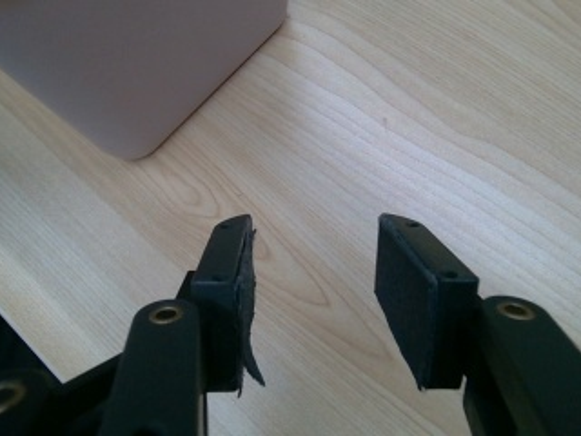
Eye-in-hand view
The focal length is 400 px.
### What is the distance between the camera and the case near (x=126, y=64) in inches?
The case near (x=126, y=64) sits about 7 inches away.

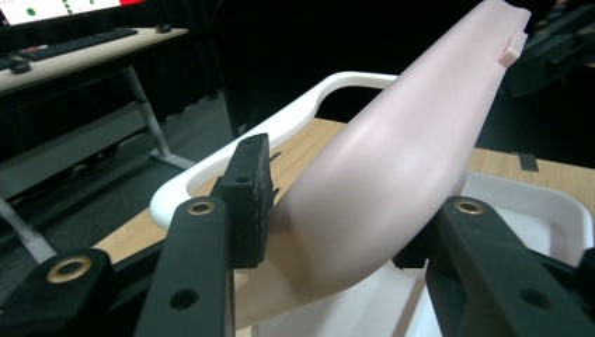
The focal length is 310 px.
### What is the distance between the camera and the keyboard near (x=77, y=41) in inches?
The keyboard near (x=77, y=41) sits about 51 inches away.

